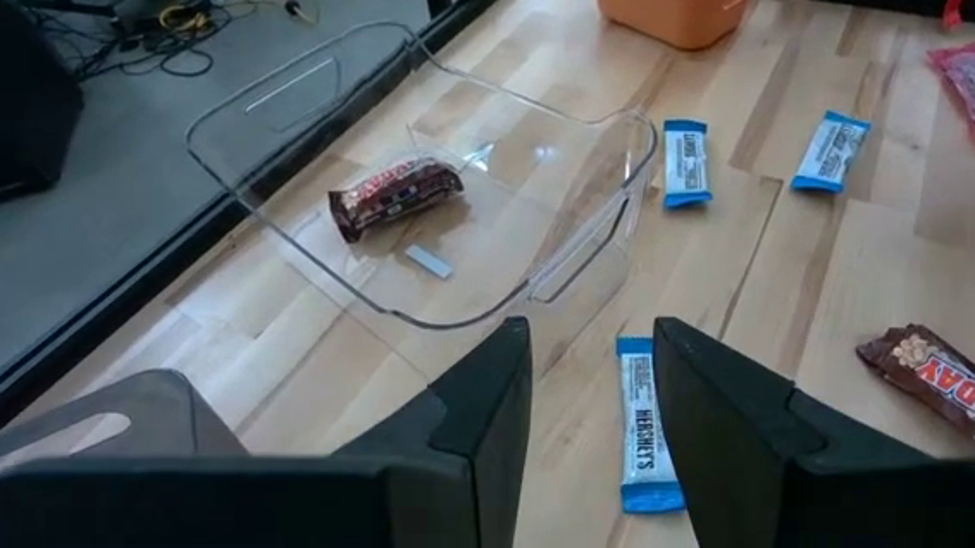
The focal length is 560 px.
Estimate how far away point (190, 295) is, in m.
0.391
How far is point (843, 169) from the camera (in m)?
0.393
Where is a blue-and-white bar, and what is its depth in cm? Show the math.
Pixel: (646, 428)
Opposite edges: (649, 336), (653, 511)
Apparent size = √((653 - 649)² + (511 - 336)²) = 175 px
Real size ≈ 9.2 cm
Depth = focal length · real size / apparent size = 560 · 9.2 / 175 = 29.4 cm
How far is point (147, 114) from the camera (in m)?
2.173
